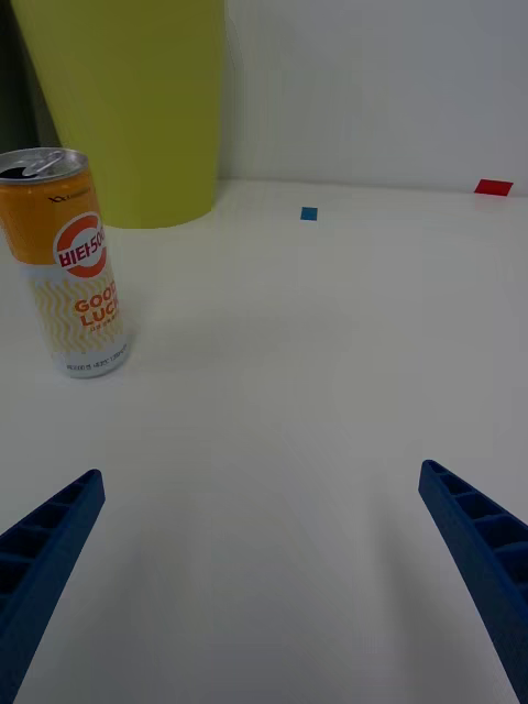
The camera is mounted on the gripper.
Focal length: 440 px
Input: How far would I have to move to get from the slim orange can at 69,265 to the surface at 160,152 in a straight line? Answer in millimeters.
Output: Roughly 239 millimeters in a straight line.
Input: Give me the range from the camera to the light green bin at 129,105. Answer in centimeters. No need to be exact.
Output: Its depth is about 38 centimeters.
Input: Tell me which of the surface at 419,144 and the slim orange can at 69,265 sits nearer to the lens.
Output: Looks like the slim orange can at 69,265.
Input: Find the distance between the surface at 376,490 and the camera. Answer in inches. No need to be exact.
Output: Roughly 9 inches from the viewpoint.
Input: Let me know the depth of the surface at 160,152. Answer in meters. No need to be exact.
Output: Looks like 0.42 meters.
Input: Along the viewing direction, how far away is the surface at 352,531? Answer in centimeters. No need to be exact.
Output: That's 21 centimeters.
